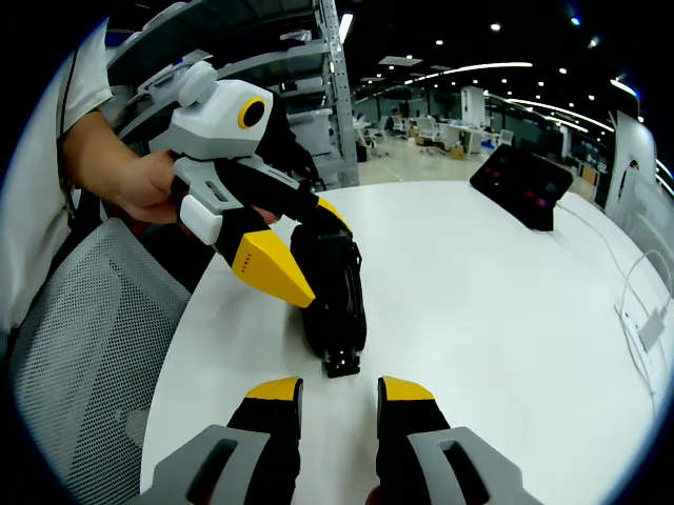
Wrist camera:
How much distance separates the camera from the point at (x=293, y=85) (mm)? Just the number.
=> 1403
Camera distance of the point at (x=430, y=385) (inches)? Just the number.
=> 5.4
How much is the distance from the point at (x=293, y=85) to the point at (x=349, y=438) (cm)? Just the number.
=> 215.8
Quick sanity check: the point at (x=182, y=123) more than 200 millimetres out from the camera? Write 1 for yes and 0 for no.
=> 0
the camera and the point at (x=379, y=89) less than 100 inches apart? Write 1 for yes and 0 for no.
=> 0
